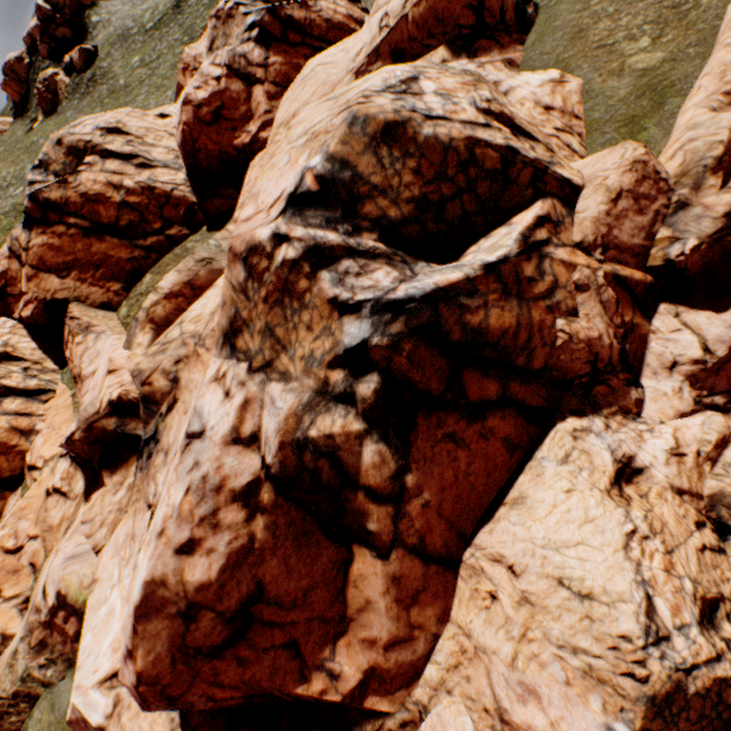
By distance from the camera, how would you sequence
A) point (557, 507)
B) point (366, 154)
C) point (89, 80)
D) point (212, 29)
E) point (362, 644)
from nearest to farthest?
point (557, 507) → point (362, 644) → point (366, 154) → point (212, 29) → point (89, 80)

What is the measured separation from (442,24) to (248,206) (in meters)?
13.1

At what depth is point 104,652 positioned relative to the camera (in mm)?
11262

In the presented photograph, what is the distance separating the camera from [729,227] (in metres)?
8.23

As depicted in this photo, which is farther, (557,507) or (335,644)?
(335,644)

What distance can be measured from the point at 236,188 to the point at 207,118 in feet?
12.6

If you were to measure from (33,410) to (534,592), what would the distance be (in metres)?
27.1

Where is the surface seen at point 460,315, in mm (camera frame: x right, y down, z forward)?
(1742, -922, 7380)

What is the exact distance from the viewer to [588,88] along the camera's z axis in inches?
547

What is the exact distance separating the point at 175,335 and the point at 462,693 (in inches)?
586

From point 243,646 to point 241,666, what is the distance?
0.46 metres

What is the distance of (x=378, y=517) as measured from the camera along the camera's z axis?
7.52 metres

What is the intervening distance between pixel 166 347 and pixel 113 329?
10.3 metres

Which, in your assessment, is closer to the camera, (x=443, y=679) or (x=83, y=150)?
(x=443, y=679)

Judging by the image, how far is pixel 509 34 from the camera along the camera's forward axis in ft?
53.9

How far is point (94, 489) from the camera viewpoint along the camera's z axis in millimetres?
17392

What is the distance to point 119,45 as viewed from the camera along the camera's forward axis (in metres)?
52.5

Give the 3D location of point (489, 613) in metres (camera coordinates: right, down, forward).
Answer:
(2.09, 4.17, 6.84)

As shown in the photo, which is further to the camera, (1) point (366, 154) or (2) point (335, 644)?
(1) point (366, 154)

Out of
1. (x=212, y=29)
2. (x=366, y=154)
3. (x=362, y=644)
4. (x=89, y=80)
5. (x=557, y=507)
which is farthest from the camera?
(x=89, y=80)

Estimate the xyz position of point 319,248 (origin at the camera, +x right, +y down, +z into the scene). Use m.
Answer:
(-0.94, -2.43, 8.38)

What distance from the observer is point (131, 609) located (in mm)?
7859

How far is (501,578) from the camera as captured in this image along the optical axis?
267 inches
